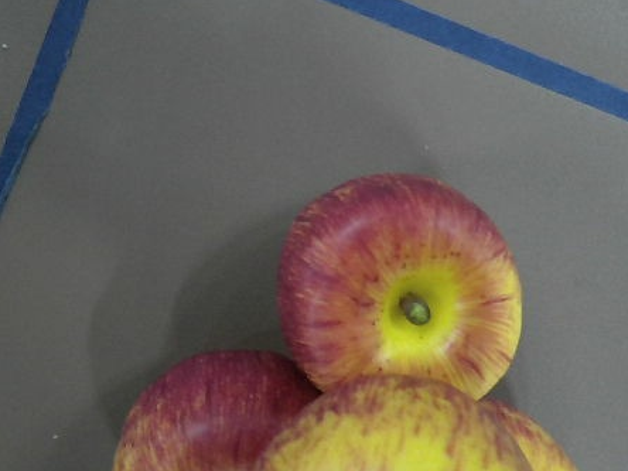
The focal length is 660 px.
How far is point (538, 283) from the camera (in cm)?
23.4
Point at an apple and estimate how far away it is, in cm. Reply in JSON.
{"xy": [399, 283], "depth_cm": 17.1}
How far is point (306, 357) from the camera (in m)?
0.172
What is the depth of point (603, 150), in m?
0.234
